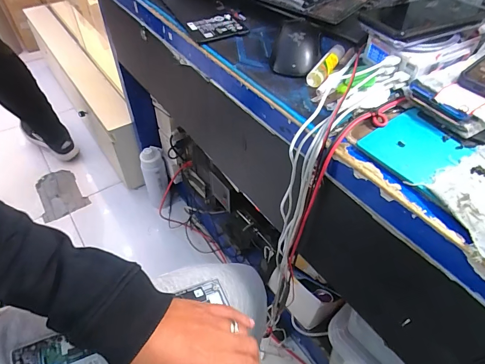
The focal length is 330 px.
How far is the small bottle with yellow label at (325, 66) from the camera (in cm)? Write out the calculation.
Endpoints: (343, 46), (308, 86)
Actual size ≈ 7.0 cm
Size in pixels = √((343 − 308)² + (86 − 46)²) = 53 px
Depth = focal length × actual size / size in pixels = 330 × 7.0 / 53 = 43.6 cm
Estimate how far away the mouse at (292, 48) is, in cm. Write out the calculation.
Endpoints: (295, 19), (295, 77)
Actual size ≈ 7.9 cm
Size in pixels = 77 − 19 = 58 px
Depth = focal length × actual size / size in pixels = 330 × 7.9 / 58 = 44.9 cm
